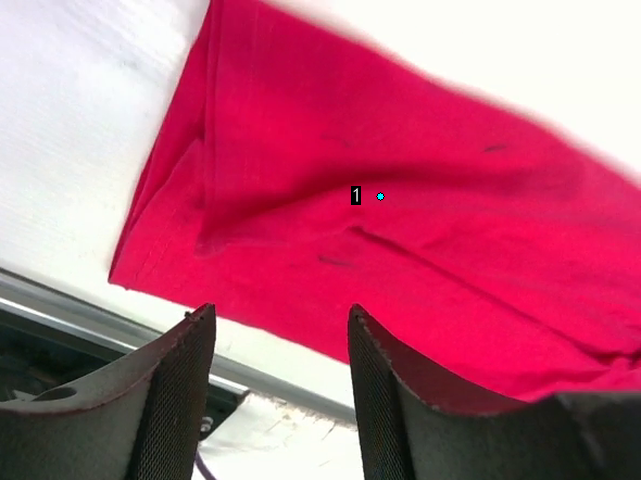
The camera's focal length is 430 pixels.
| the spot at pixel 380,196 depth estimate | 23 cm |
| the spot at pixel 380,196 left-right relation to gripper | right |
